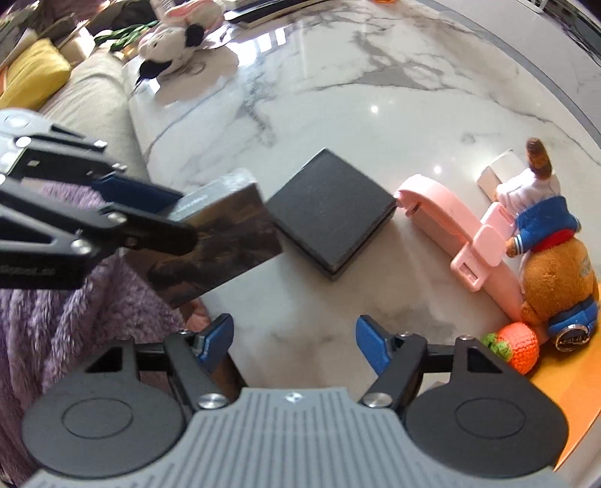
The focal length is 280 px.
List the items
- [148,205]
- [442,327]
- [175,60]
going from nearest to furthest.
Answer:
1. [148,205]
2. [442,327]
3. [175,60]

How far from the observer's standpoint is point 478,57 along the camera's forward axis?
280 mm

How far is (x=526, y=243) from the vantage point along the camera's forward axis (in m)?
0.142

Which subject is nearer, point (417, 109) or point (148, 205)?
point (148, 205)

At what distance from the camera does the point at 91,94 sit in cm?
39.1

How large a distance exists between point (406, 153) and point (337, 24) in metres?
0.281

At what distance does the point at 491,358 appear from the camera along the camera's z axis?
0.218 ft

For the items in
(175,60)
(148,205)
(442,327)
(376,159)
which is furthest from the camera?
(175,60)

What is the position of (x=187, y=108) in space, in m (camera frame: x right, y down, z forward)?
(-0.132, -0.179, 0.299)

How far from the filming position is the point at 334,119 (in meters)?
0.259

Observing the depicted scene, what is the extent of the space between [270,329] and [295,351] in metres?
0.025

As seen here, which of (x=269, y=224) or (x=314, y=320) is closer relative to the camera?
(x=269, y=224)

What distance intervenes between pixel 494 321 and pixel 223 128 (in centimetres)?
31.6

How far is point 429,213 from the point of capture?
18.4 centimetres

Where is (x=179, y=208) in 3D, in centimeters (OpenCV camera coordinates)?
(-6.3, -2.5, 14.6)

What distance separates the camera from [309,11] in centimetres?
35.8

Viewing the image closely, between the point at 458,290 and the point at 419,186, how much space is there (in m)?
0.086

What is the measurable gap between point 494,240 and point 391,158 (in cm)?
12.0

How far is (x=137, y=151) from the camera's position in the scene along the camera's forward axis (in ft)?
1.090

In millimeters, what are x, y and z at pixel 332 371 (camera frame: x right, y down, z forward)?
(27, 84, 188)

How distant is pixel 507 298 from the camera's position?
0.529 ft

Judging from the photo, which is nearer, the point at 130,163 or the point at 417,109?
the point at 417,109

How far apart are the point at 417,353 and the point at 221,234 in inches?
4.66
